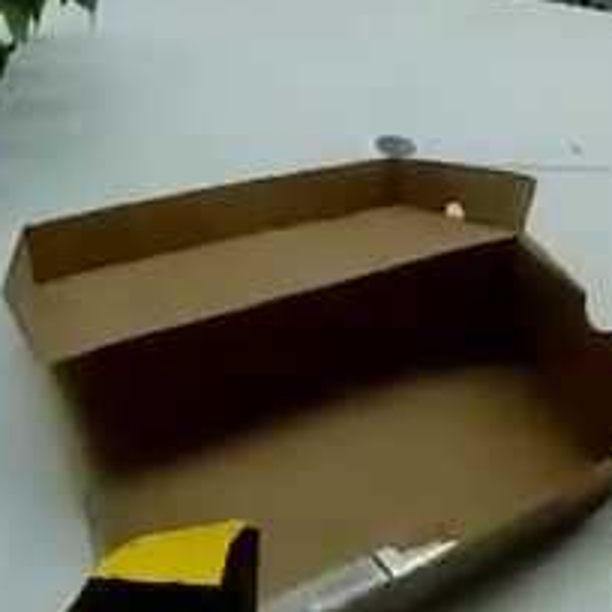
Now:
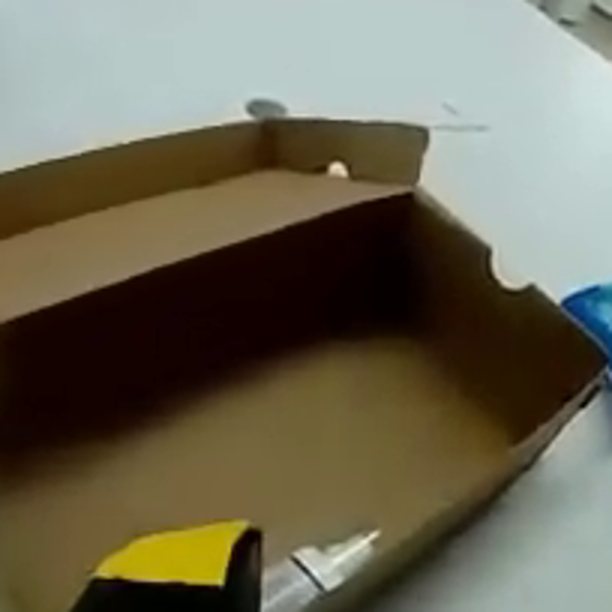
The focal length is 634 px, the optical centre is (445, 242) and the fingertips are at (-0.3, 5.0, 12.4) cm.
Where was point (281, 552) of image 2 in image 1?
[360, 550]
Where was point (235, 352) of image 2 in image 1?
[353, 372]
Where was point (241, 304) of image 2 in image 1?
[359, 331]
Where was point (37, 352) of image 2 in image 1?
[176, 363]
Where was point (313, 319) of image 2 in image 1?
[431, 347]
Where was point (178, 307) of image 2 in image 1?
[306, 330]
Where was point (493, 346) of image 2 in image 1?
[584, 382]
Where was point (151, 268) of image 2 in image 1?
[283, 294]
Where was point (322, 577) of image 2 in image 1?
[399, 576]
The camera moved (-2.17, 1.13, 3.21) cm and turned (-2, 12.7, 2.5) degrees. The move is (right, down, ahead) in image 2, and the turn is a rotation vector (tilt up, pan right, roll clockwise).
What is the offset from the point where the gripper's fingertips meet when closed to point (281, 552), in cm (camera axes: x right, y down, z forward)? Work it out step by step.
Same point in image 1: (360, 550)
Lens distortion: too large to triangulate
Estimated depth: about 25.9 cm
Right of the camera: about -7.5 cm
Down from the camera: about 14.2 cm
Offset = (right, down, depth) - fingertips = (-7.5, 14.2, 25.9) - (-0.3, 5.0, 12.4) = (-7.2, 9.2, 13.5) cm
If I closed now, would that point be between the fingertips? no
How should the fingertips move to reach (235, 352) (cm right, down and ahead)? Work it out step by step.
Same point in image 1: (353, 372)
Lens distortion: too large to triangulate
Estimated depth: about 33.1 cm
Right of the camera: about -11.6 cm
Down from the camera: about 6.0 cm
Offset = (right, down, depth) - fingertips = (-11.6, 6.0, 33.1) - (-0.3, 5.0, 12.4) = (-11.3, 1.0, 20.7) cm
If I closed now, would that point be between the fingertips? no
